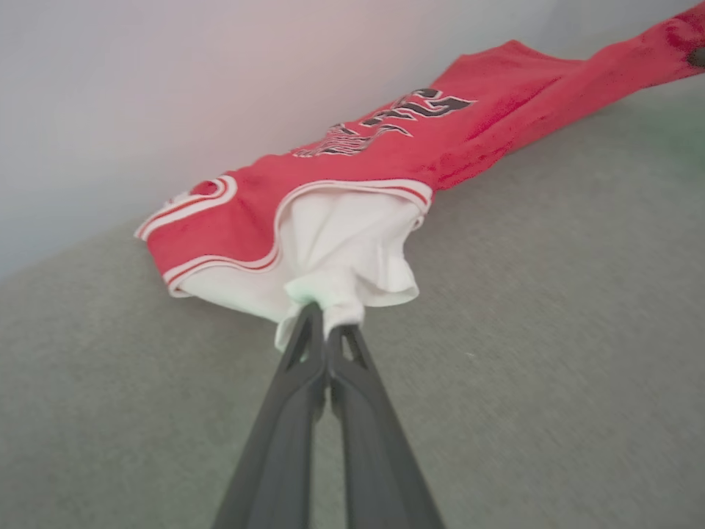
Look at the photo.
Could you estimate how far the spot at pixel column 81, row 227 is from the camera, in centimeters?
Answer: Roughly 34.5 cm.
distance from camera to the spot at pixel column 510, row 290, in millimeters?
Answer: 225 mm from the camera.
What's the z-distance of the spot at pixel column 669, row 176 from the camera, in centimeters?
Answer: It's roughly 28.7 cm from the lens.
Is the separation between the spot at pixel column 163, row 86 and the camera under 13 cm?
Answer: No
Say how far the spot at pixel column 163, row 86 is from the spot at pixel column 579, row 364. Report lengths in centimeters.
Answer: They're about 35.8 cm apart.
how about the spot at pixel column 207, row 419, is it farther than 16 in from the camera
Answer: No
